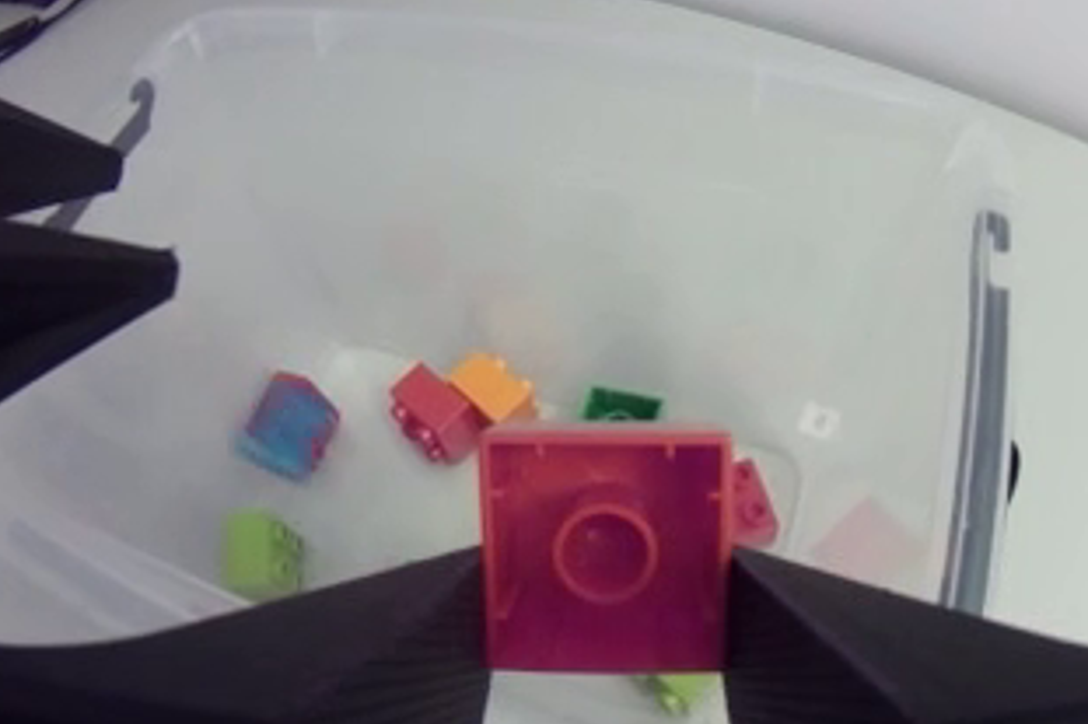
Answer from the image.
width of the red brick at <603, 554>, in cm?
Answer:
Roughly 3.1 cm.
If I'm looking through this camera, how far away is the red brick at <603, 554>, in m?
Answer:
Roughly 0.097 m.
